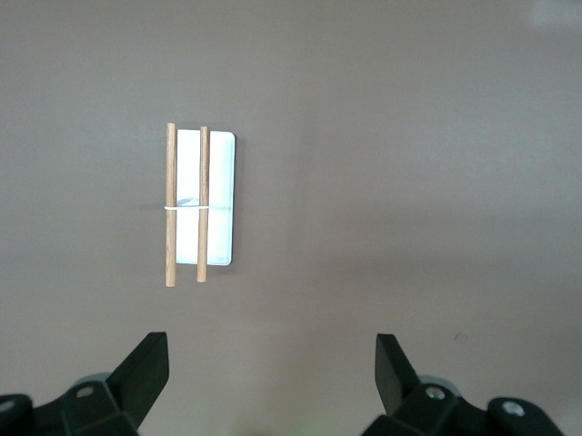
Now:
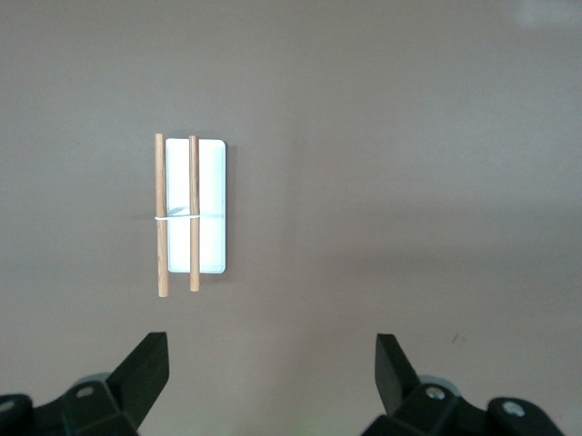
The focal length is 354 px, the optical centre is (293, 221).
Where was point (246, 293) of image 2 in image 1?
[251, 286]
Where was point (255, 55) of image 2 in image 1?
[267, 49]
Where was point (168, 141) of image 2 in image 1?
[179, 131]
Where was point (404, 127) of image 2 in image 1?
[413, 125]
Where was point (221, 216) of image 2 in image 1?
[228, 209]
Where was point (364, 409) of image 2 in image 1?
[364, 408]
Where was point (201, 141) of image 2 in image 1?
[212, 132]
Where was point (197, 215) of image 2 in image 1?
[206, 206]
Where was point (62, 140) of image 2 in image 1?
[72, 128]
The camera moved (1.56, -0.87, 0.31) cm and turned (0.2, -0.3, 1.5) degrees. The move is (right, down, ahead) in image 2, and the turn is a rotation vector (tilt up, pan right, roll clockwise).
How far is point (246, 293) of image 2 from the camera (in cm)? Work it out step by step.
Match in image 1: (251, 286)
Lens distortion: small
Without the rotation = (251, 286) rotated by (-0.2, 0.3, -1.5) degrees = (255, 288)
Shift in x = 255 - 246 = 9 px, too small to triangulate
Depth ≈ 66.5 cm
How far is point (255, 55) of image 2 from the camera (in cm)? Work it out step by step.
Match in image 1: (267, 49)
Lens distortion: small
Without the rotation = (267, 49) rotated by (-0.2, 0.3, -1.5) degrees = (264, 51)
Shift in x = 264 - 255 = 9 px, too small to triangulate
Depth ≈ 60.8 cm
